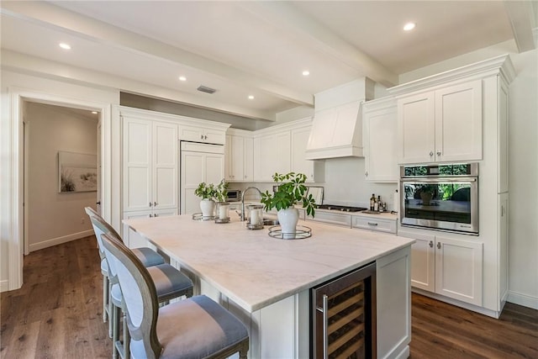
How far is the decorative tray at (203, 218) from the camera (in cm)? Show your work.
Endpoints: (191, 216), (215, 217)
Actual size ~ 25.4 cm
Size in pixels = sqrt((215 - 191)**2 + (217 - 216)**2) = 24 px
Focal length ~ 250 px
Distance from the camera = focal length * actual size / size in pixels = 250 * 25.4 / 24 = 264.6 cm
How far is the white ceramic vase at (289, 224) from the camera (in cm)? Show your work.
Endpoints: (290, 206), (290, 239)
Actual size ~ 23.1 cm
Size in pixels = 239 - 206 = 33 px
Distance from the camera = focal length * actual size / size in pixels = 250 * 23.1 / 33 = 175.0 cm
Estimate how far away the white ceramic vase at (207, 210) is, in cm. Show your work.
Endpoints: (207, 198), (207, 219)
Actual size ~ 22.1 cm
Size in pixels = 219 - 198 = 21 px
Distance from the camera = focal length * actual size / size in pixels = 250 * 22.1 / 21 = 263.1 cm
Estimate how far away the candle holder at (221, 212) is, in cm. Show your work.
Endpoints: (222, 202), (222, 223)
Actual size ~ 21.4 cm
Size in pixels = 223 - 202 = 21 px
Distance from the camera = focal length * actual size / size in pixels = 250 * 21.4 / 21 = 254.8 cm
